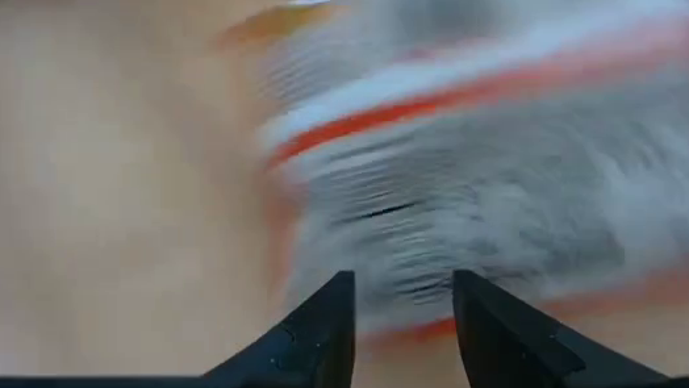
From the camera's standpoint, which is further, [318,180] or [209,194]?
[209,194]

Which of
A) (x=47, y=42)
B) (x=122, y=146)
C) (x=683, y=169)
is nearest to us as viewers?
(x=683, y=169)

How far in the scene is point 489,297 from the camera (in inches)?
3.31

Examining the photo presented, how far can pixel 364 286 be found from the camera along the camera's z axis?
0.462 feet

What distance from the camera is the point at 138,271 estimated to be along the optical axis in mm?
183

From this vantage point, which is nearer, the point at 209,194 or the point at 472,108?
the point at 472,108

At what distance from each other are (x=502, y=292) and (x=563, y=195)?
0.054m

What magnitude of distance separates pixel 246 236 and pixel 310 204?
0.111 ft

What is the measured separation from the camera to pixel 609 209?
121mm

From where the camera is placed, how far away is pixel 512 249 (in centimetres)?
12.8

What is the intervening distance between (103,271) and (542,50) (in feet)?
0.638

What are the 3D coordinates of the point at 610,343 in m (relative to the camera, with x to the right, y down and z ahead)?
(0.077, 0.043, 0.116)

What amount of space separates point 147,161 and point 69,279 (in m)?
0.064

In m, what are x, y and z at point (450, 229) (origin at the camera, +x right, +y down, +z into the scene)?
(0.034, 0.011, 0.134)

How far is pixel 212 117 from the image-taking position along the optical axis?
0.617 ft

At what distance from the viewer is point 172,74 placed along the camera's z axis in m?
0.202

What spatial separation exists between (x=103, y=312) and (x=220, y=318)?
0.059 m

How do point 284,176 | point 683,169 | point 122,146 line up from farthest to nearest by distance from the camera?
1. point 122,146
2. point 284,176
3. point 683,169

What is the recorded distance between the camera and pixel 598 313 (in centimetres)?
11.9

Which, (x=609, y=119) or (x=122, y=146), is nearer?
(x=609, y=119)

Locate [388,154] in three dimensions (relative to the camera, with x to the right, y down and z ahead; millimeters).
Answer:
(15, -13, 143)

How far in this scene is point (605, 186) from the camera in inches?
4.80

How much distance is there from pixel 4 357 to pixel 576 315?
9.46 inches
